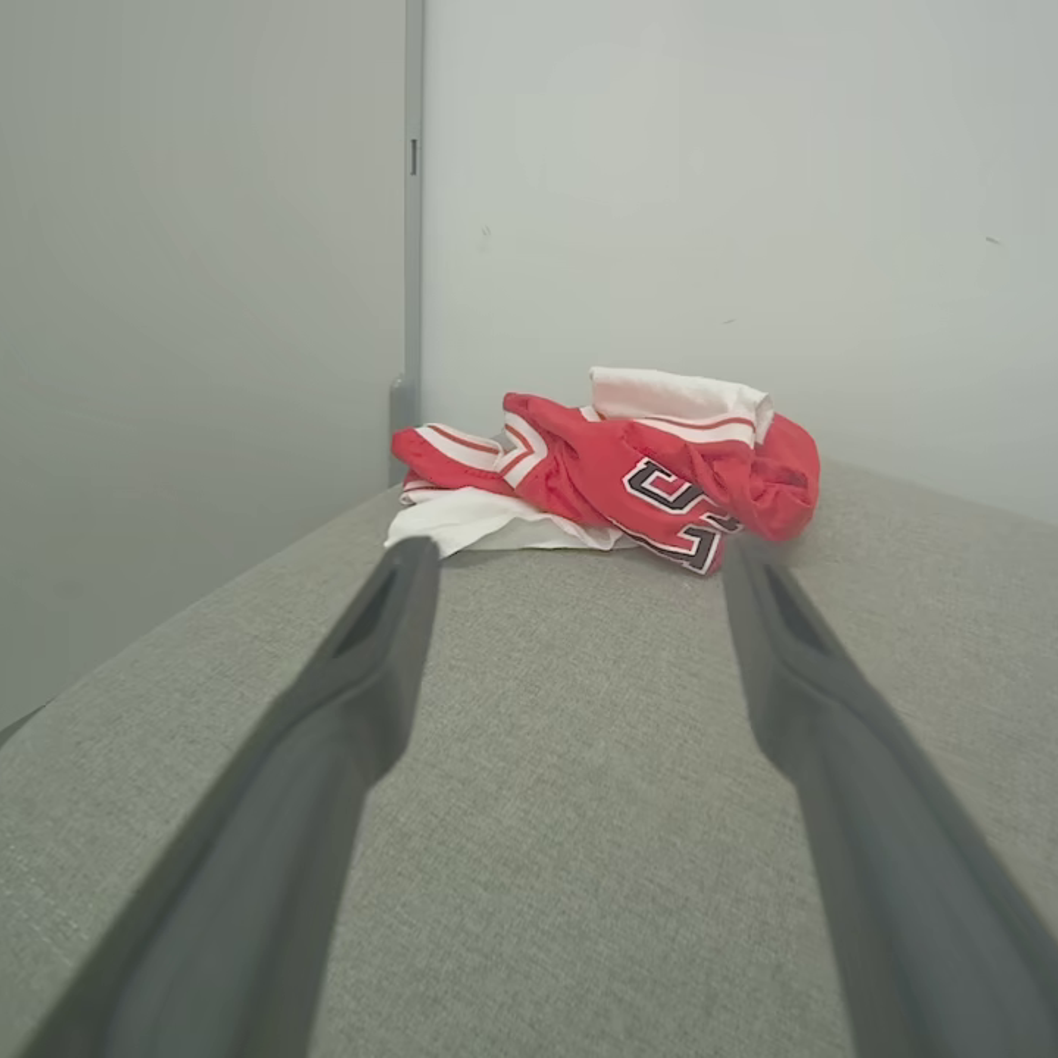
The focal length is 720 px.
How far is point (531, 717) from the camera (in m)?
0.29
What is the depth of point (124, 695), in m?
0.30
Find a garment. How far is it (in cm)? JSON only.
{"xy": [626, 468], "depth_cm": 37.0}
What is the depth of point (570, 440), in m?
0.39
